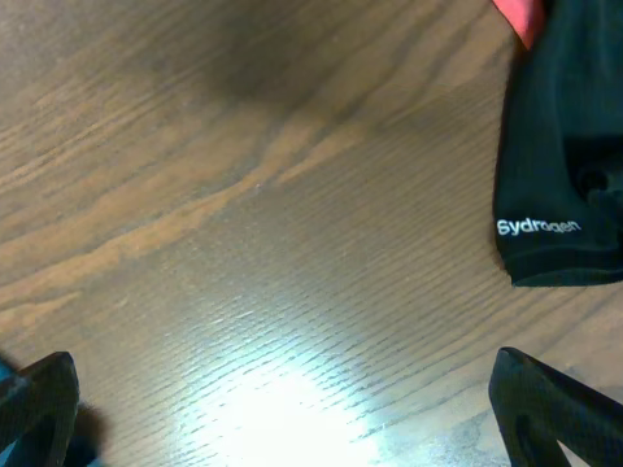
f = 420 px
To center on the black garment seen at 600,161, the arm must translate right.
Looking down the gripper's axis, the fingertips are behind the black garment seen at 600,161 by 15.1 cm.
